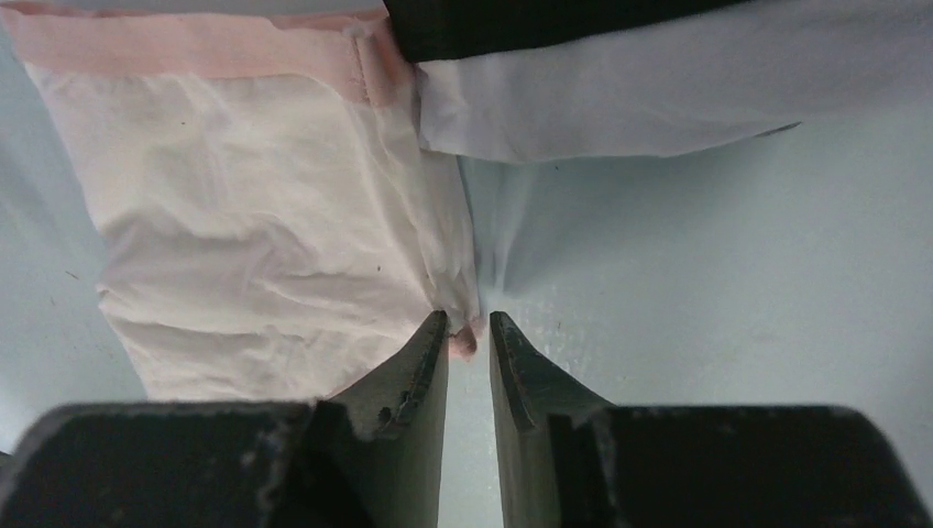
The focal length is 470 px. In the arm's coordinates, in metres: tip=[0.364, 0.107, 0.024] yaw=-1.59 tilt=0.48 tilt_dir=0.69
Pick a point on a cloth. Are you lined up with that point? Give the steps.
Cloth: pixel (280, 217)
Where the gripper would land: (476, 307)
Error right in the image ≈ -0.067 m
Error up in the image ≈ 0.026 m
Image right, in the arm's axes = (cos(yaw), sin(yaw)) = (cos(-1.59), sin(-1.59)) = (-0.019, -1.000)
Image up, in the arm's axes = (-sin(yaw), cos(yaw)) = (1.000, -0.019)
Move = error right · image right + error up · image up = -0.067 · (-0.019, -1.000) + 0.026 · (1.000, -0.019) = (0.027, 0.067) m
New position = tip + move = (0.364, 0.107) + (0.027, 0.067) = (0.391, 0.174) m
Length of the move = √(0.027² + 0.067²) = 0.072 m
Lined up (within 0.02 m)? 0.072 ≥ 0.02, so no
